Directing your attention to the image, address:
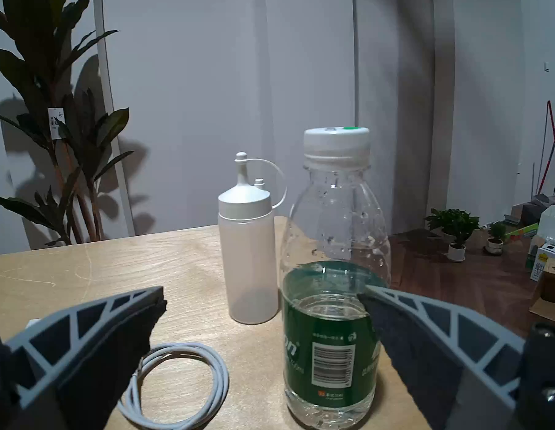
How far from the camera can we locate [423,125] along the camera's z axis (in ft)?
6.887

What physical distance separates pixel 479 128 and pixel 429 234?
0.867 meters

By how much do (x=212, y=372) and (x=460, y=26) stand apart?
7.914 feet

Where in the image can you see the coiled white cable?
(179, 389)

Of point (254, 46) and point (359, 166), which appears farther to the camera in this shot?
point (254, 46)

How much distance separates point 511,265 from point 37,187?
8.780ft

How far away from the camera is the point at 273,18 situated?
1.386 meters

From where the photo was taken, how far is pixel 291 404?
18.5 centimetres

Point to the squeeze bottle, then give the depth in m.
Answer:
(248, 257), 0.265 m

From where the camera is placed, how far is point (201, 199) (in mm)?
1734

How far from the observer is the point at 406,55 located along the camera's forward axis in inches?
74.68

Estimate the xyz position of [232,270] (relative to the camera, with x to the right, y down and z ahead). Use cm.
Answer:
(-4.1, 5.1, 27.2)

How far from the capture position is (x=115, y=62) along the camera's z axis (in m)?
1.382

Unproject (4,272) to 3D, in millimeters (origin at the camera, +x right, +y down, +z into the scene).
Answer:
(-418, 90, 389)

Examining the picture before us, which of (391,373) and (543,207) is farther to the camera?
(543,207)

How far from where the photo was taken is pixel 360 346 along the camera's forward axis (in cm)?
15.2

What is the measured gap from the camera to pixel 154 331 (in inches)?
10.98

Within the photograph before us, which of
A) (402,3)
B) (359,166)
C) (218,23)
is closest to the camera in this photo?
(359,166)

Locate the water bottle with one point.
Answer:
(333,329)

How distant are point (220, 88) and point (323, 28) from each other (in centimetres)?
63.7
